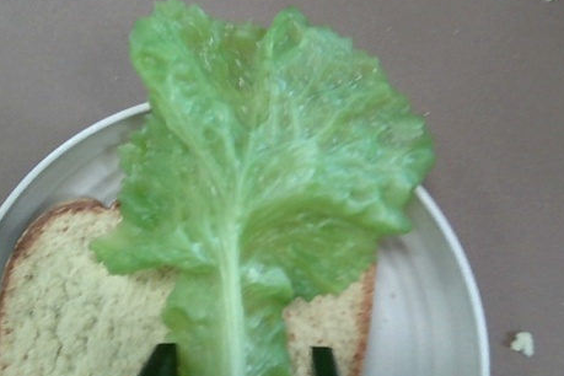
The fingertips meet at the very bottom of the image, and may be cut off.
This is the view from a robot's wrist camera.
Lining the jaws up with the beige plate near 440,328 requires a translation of 7.4 cm to the right and 0.8 cm up.
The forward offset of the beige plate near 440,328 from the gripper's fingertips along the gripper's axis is 1.8 cm.
